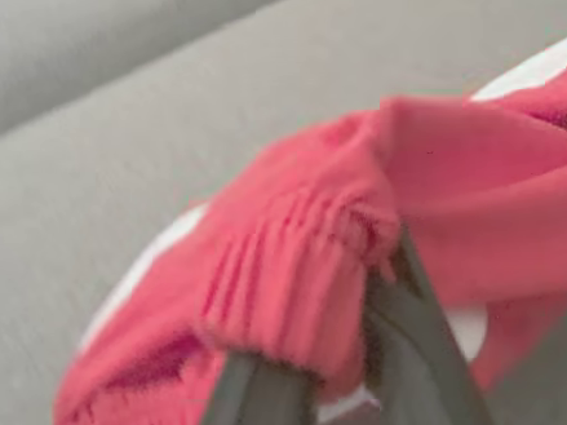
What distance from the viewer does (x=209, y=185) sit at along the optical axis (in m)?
0.296

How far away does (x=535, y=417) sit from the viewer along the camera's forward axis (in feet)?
0.636

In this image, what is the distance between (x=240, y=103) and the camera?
1.133 feet

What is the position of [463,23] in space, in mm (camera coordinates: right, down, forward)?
(109, -115, 368)

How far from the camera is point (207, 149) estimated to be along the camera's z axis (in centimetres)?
31.8

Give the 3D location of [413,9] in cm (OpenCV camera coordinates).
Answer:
(8.5, -13.2, 39.5)

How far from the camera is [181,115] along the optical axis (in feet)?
1.152

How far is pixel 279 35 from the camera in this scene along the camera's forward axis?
1.326 ft

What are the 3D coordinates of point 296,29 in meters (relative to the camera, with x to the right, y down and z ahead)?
(0.009, -0.121, 0.408)

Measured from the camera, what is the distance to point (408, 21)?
15.11 inches

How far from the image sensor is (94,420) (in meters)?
0.165

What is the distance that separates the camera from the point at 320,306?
7.7 centimetres

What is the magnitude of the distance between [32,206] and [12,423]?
4.74 inches
